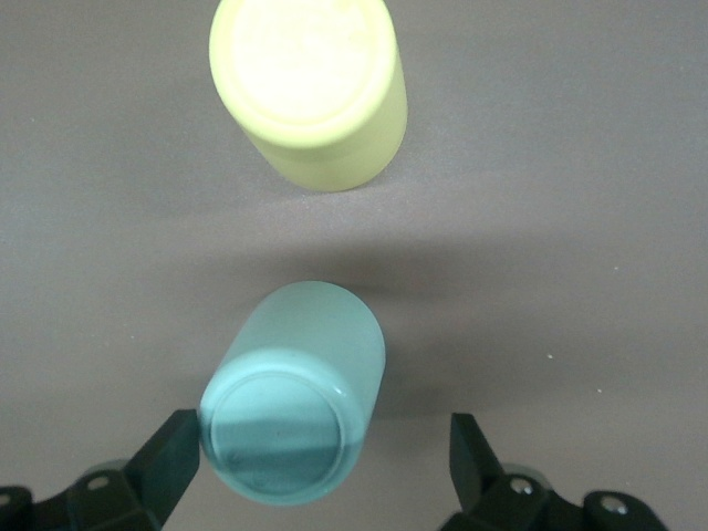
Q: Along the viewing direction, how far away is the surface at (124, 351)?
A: about 22.5 centimeters
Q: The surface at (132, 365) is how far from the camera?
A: about 22.6 centimeters
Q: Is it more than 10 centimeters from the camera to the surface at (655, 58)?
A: yep
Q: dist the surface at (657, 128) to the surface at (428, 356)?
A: about 15.5 centimeters
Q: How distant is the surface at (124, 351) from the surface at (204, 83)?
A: about 14.3 centimeters
